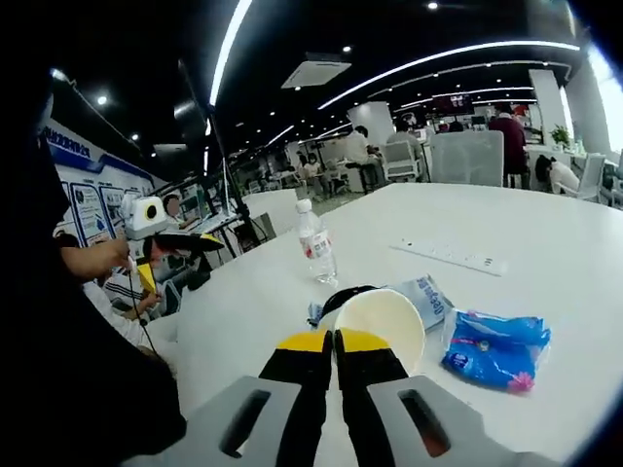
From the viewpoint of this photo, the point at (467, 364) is 6.6 inches away.
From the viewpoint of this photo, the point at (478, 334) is 7.2 inches away.
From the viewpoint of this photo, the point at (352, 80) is 154.1 inches away.
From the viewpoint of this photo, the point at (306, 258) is 23.6 inches away.
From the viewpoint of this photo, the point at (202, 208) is 62.0 inches away.
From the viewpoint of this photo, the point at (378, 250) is 20.6 inches away.
